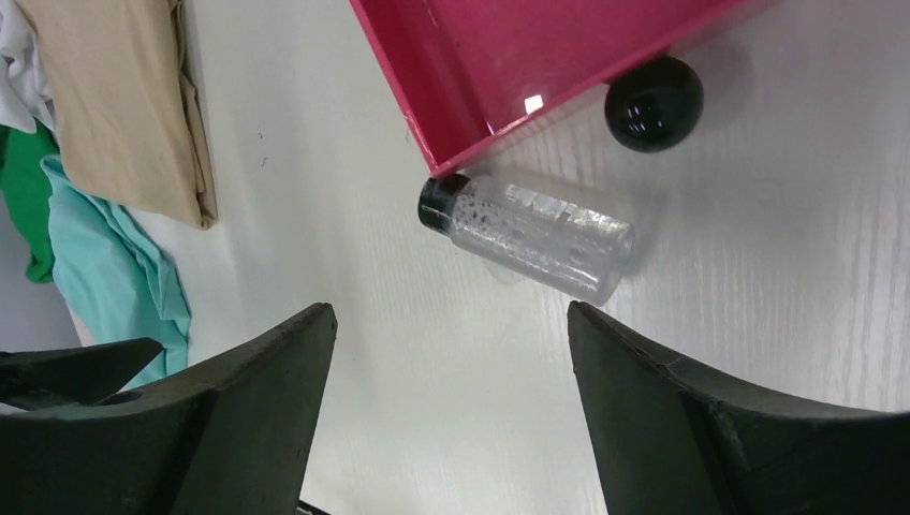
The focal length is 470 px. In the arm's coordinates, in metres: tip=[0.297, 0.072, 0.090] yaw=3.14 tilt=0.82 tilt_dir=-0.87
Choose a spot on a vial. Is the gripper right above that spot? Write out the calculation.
Vial: pixel (537, 238)
Going straight down, the gripper lands at: (525, 266)
Gap right in the image ≈ 0.005 m
Gap up in the image ≈ 0.013 m
Image right, in the arm's axes = (cos(yaw), sin(yaw)) = (cos(3.14), sin(3.14)) = (-1.000, 0.002)
Image up, in the arm's axes = (-sin(yaw), cos(yaw)) = (-0.002, -1.000)
Move = gap right · image right + gap up · image up = 0.005 · (-1.000, 0.002) + 0.013 · (-0.002, -1.000) = (-0.005, -0.013) m
Target = tip + move = (0.297, 0.072) + (-0.005, -0.013) = (0.292, 0.059) m
Length of the move = √((-0.005)² + (-0.013)²) = 0.014 m
Lined up (within 0.02 m)? 0.014 < 0.02, so yes
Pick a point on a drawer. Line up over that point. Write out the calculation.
Drawer: pixel (537, 54)
Going straight down, the gripper lands at: (525, 266)
Gap right in the image ≈ -0.009 m (as if seen from straight overhead; perspective puts the point's pixel right of the landing spot)
Gap up in the image ≈ 0.085 m
Image right, in the arm's axes = (cos(yaw), sin(yaw)) = (cos(3.14), sin(3.14)) = (-1.000, 0.002)
Image up, in the arm's axes = (-sin(yaw), cos(yaw)) = (-0.002, -1.000)
Move = gap right · image right + gap up · image up = -0.009 · (-1.000, 0.002) + 0.085 · (-0.002, -1.000) = (0.009, -0.085) m
Target = tip + move = (0.297, 0.072) + (0.009, -0.085) = (0.306, -0.013) m
Length of the move = √(0.009² + (-0.085)²) = 0.085 m
Already lined up (within 0.02 m)? 0.085 ≥ 0.02, so no
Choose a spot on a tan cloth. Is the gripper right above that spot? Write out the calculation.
Tan cloth: pixel (118, 97)
Going straight down, the gripper lands at: (525, 266)
Gap right in the image ≈ -0.364 m
Gap up in the image ≈ 0.076 m
Image right, in the arm's axes = (cos(yaw), sin(yaw)) = (cos(3.14), sin(3.14)) = (-1.000, 0.002)
Image up, in the arm's axes = (-sin(yaw), cos(yaw)) = (-0.002, -1.000)
Move = gap right · image right + gap up · image up = -0.364 · (-1.000, 0.002) + 0.076 · (-0.002, -1.000) = (0.364, -0.077) m
Target = tip + move = (0.297, 0.072) + (0.364, -0.077) = (0.661, -0.005) m
Length of the move = √(0.364² + (-0.077)²) = 0.372 m
Lined up (within 0.02 m)? 0.372 ≥ 0.02, so no
